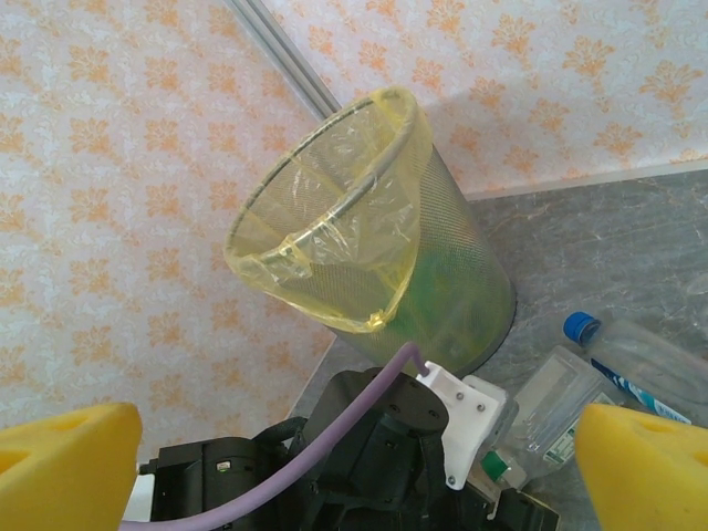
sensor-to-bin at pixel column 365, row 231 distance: 36.6 centimetres
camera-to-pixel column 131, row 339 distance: 60.2 centimetres
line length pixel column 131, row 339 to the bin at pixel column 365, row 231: 42.3 centimetres
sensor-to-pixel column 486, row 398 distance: 29.0 centimetres
